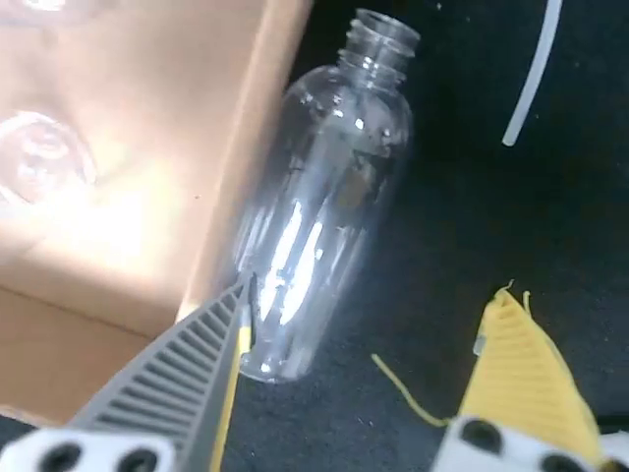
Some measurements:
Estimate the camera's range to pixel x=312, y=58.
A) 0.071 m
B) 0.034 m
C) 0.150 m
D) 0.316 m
C

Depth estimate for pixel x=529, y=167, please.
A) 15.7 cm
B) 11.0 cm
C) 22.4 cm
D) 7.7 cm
A

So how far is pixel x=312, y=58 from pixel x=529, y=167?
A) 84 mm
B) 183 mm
A

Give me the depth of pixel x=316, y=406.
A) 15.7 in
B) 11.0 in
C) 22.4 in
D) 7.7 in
D

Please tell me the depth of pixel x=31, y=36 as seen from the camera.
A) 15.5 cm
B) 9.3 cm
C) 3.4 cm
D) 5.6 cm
A

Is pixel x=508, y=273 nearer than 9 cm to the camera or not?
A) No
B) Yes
A

